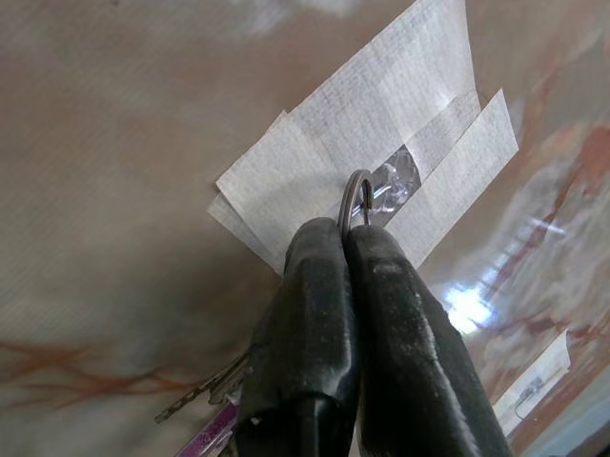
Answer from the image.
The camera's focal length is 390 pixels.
**What's the range from the camera to pixel [328, 26]? Report lengths in cm. Leave out the unit.**
9.0

**Give me the depth of pixel [500, 289]. Report lengths in cm. Leave out the unit.**
19.8

**Relative to the camera, is pixel [41, 393] farther off than pixel [539, 220]? Answer yes or no.**
No

**i need the depth for pixel [465, 285]
Report lengths in cm. Leave out the unit.**
17.6

**What's the camera depth reading for pixel [375, 239]? Report lengths in cm. Leave out the unit.**
9.2

**i need the depth for pixel [19, 52]
Report lengths in cm. Leave out the unit.**
6.4

**Q: distance between pixel [19, 52] and pixel [328, 26]? Report lengths in cm. Leave out the unit.**
6.2

